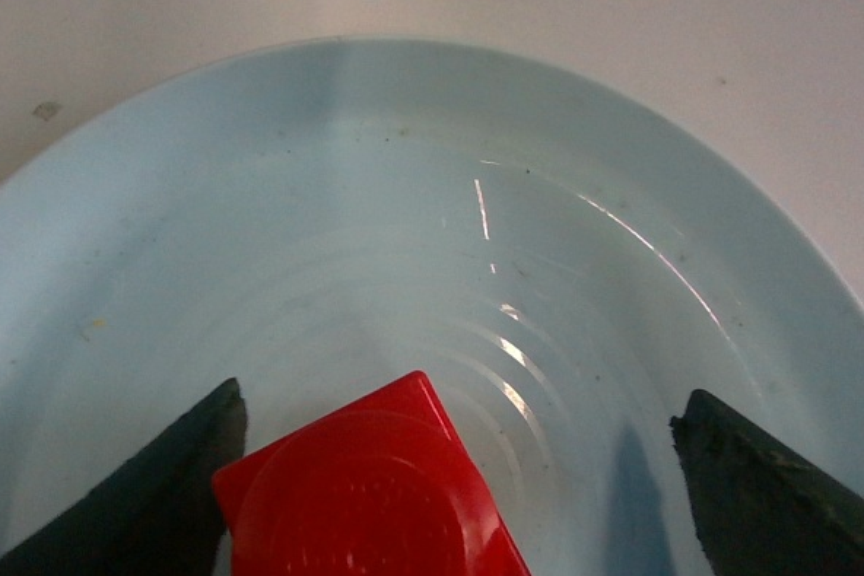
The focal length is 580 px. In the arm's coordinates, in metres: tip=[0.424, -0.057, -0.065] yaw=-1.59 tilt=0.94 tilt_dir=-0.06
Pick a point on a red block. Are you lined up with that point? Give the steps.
Red block: at (369, 496)
Going straight down, the gripper lands at: (448, 411)
Gap right in the picture ≈ -0.015 m
Gap up in the picture ≈ -0.017 m
Picture right, in the arm's axes = (cos(yaw), sin(yaw)) = (cos(-1.59), sin(-1.59)) = (-0.019, -1.000)
Picture up, in the arm's axes = (-sin(yaw), cos(yaw)) = (1.000, -0.019)
Move = gap right × picture right + gap up × picture up = -0.015 × (-0.019, -1.000) + (-0.017) × (1.000, -0.019) = (-0.017, 0.015) m
New position = tip + move = (0.424, -0.057) + (-0.017, 0.015) = (0.407, -0.042) m
Distance to move = √((-0.017)² + 0.015²) = 0.023 m
Lined up (within 0.02 m)? 0.023 ≥ 0.02, so no
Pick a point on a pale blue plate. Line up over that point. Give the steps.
Pale blue plate: at (224, 197)
Going straight down, the gripper lands at: (448, 411)
Gap right in the picture ≈ -0.049 m
Gap up in the picture ≈ 0.044 m
Picture right, in the arm's axes = (cos(yaw), sin(yaw)) = (cos(-1.59), sin(-1.59)) = (-0.019, -1.000)
Picture up, in the arm's axes = (-sin(yaw), cos(yaw)) = (1.000, -0.019)
Move = gap right × picture right + gap up × picture up = -0.049 × (-0.019, -1.000) + 0.044 × (1.000, -0.019) = (0.045, 0.048) m
New position = tip + move = (0.424, -0.057) + (0.045, 0.048) = (0.469, -0.009) m
Distance to move = √(0.045² + 0.048²) = 0.066 m
Lined up before the move (within 0.02 m)? 0.066 ≥ 0.02, so no
